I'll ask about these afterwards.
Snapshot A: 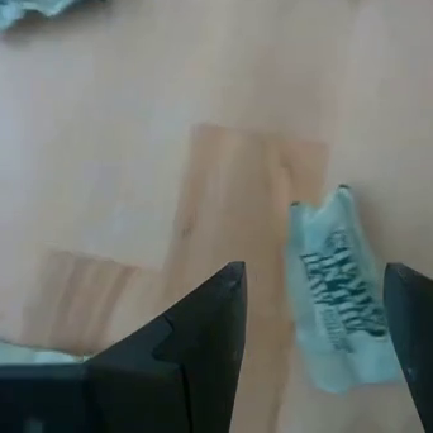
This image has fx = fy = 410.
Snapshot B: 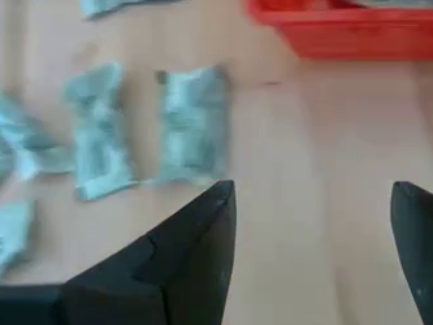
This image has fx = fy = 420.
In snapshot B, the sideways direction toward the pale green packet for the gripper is left.
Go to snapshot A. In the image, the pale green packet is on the right.
